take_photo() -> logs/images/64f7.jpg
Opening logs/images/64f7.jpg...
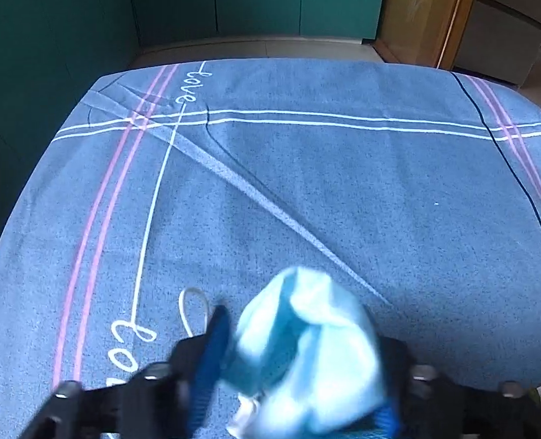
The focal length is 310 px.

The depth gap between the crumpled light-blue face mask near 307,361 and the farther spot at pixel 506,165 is 12 centimetres.
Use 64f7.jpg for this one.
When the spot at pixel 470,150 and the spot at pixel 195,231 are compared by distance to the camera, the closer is the spot at pixel 195,231.
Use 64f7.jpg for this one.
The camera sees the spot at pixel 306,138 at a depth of 23 centimetres.
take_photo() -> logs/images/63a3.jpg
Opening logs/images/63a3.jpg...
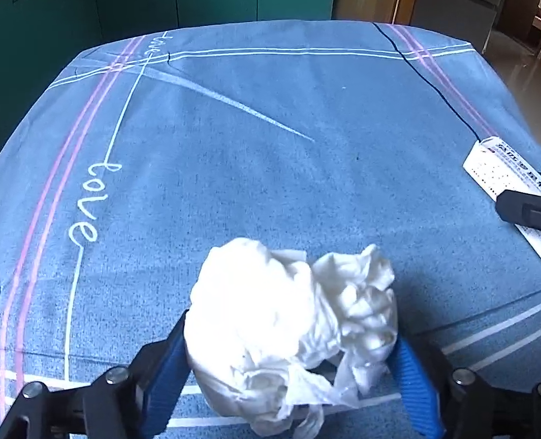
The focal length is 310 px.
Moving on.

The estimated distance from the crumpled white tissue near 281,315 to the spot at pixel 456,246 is 12 centimetres.
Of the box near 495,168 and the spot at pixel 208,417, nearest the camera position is the spot at pixel 208,417.
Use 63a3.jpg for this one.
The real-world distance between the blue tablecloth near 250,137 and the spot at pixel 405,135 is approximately 11 centimetres.
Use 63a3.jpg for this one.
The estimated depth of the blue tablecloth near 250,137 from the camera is 20 centimetres.
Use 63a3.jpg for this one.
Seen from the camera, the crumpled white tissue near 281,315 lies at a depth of 8 centimetres.
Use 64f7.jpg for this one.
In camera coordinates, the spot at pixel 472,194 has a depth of 20 centimetres.
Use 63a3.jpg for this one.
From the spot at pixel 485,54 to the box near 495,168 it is 275 centimetres.
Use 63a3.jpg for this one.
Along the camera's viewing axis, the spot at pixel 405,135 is 21 centimetres out.
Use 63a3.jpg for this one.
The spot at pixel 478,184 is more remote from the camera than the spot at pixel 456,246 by 3 centimetres.
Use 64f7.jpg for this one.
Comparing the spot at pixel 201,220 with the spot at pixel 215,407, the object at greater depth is the spot at pixel 201,220.
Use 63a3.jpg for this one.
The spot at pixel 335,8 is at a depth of 147 centimetres.
